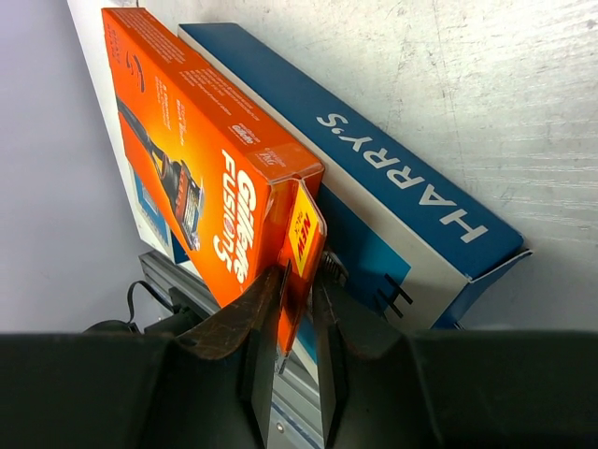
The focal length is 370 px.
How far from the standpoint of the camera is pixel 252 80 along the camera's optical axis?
0.513 feet

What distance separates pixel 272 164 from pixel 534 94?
0.258 feet

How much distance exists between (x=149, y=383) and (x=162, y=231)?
33.9 centimetres

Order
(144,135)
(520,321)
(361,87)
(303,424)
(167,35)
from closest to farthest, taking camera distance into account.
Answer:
1. (520,321)
2. (361,87)
3. (167,35)
4. (144,135)
5. (303,424)

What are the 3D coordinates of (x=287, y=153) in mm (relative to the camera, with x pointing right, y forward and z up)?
(-3, 127, 24)

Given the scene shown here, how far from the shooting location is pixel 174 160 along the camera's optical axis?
184 mm

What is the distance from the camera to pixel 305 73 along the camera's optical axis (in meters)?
0.173

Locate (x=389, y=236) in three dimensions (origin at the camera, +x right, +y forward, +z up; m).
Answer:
(0.028, 0.114, -0.004)

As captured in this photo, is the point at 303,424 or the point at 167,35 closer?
the point at 167,35

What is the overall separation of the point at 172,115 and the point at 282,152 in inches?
2.67

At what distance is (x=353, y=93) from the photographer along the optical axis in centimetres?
15.3

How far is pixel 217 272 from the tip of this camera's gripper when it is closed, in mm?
51

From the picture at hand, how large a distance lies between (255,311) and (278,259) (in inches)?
1.95

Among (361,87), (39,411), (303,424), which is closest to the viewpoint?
(39,411)

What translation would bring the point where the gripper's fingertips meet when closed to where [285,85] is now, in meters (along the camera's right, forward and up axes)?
(-0.002, 0.008, 0.078)

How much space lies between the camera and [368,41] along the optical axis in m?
0.139

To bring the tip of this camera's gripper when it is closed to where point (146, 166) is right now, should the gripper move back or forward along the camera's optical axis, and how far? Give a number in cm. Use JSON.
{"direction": "forward", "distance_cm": 8.2}

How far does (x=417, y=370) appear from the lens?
0.102 feet

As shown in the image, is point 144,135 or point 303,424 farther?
point 303,424

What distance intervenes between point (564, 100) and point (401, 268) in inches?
2.46

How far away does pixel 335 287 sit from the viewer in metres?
0.115

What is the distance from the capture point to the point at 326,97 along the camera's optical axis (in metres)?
0.156

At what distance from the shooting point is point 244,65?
16.6 cm

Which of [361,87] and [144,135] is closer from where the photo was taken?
[361,87]

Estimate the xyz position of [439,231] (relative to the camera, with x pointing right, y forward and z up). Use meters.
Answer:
(0.041, 0.107, -0.002)

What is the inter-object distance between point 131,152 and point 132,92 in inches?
2.34

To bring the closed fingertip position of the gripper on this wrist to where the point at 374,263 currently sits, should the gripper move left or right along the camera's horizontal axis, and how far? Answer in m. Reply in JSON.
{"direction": "right", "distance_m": 0.029}
